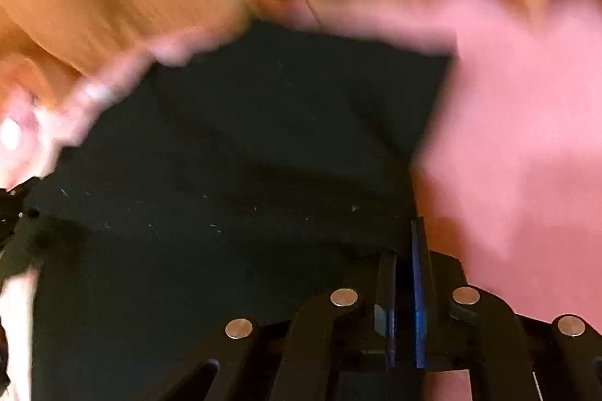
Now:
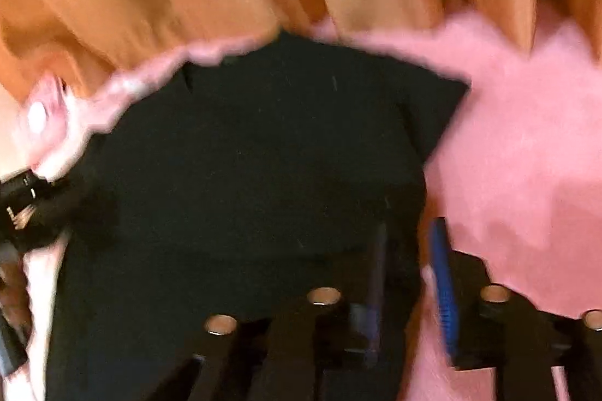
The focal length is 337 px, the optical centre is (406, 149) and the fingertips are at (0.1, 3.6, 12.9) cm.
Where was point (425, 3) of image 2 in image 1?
out of view
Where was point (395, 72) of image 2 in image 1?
[380, 55]
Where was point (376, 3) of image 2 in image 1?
out of view
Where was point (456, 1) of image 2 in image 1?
out of view
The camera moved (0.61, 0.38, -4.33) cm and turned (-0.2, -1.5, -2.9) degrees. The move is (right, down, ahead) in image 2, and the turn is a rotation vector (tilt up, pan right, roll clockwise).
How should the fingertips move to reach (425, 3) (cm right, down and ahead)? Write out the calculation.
Match in image 1: out of view, so can't triangulate
Estimated depth ≈ 26.0 cm
Right of the camera ≈ 1.6 cm
Down from the camera ≈ -12.1 cm
From the fingertips = (right, down, depth) - fingertips = (1.6, -12.1, 26.0) - (0.1, 3.6, 12.9) = (1.5, -15.7, 13.1) cm
Would the fingertips close on that exact spot? no
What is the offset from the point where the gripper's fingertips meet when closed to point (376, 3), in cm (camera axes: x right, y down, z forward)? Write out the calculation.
Match in image 1: out of view, so can't triangulate
Estimated depth ≈ 25.7 cm
Right of the camera ≈ -2.4 cm
Down from the camera ≈ -12.0 cm
From the fingertips = (right, down, depth) - fingertips = (-2.4, -12.0, 25.7) - (0.1, 3.6, 12.9) = (-2.5, -15.6, 12.8) cm
Would the fingertips close on that exact spot? no
